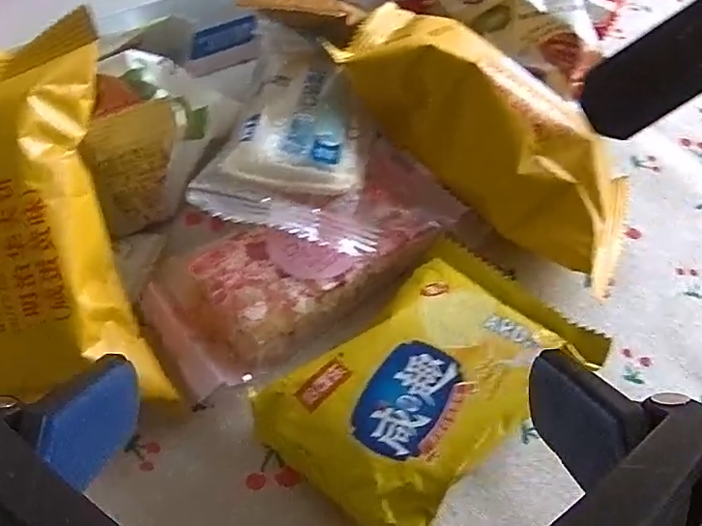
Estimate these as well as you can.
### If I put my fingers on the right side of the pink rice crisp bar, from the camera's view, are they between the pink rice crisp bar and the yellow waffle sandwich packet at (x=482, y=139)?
yes

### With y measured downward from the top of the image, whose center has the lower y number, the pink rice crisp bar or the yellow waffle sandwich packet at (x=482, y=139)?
the yellow waffle sandwich packet

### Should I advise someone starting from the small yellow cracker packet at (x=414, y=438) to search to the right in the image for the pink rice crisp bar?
no

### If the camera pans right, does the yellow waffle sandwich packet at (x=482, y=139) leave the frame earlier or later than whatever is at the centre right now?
later

